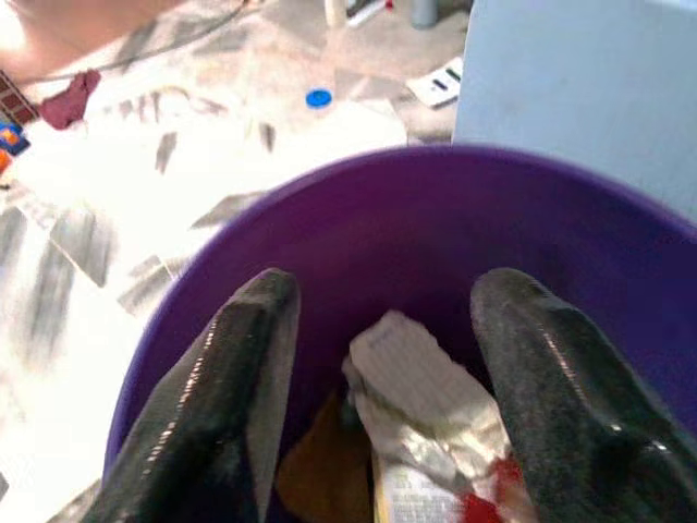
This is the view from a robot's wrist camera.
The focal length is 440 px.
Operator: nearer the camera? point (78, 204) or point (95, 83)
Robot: Point (78, 204)
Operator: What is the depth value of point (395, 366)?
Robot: 13.6 inches
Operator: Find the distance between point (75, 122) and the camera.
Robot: 50.4 inches
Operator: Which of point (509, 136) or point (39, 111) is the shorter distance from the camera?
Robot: Point (509, 136)
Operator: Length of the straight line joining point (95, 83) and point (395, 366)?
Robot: 57.4 inches
